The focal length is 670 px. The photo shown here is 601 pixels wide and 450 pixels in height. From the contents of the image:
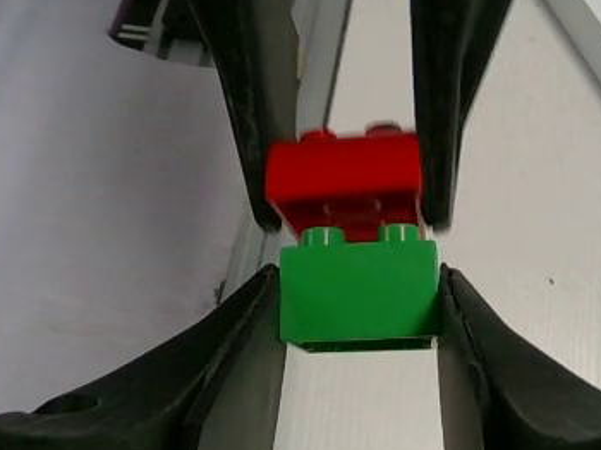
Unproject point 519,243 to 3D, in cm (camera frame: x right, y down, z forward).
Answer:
(13.4, 1.1, 40.1)

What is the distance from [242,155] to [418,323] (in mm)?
56

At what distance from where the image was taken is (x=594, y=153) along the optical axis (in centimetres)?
42.3

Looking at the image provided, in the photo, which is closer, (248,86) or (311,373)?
(248,86)

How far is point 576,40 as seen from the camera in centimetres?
46.0

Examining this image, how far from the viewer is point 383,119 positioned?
447 mm

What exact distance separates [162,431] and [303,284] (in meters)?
0.067

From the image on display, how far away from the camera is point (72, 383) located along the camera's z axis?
1.250 ft

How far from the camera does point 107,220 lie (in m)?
0.423

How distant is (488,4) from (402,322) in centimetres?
9.0

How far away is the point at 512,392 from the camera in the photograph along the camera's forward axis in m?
0.079

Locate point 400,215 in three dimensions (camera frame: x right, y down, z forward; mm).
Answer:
(22, -2, 142)

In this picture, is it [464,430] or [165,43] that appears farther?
[165,43]

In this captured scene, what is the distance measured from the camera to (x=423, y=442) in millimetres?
355

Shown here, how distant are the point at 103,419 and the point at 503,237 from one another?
361 mm

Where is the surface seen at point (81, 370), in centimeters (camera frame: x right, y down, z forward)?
(-11.7, 7.8, 38.4)

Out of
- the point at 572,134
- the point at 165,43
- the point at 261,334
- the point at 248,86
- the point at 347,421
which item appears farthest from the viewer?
the point at 165,43

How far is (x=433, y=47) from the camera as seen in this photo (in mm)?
133

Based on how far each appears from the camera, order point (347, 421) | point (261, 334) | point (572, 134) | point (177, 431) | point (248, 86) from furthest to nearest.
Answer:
1. point (572, 134)
2. point (347, 421)
3. point (248, 86)
4. point (261, 334)
5. point (177, 431)

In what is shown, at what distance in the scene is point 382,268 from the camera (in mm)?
134

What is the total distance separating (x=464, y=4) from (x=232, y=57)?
50 millimetres

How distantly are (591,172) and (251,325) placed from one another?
1.204 feet

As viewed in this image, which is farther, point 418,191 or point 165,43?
point 165,43
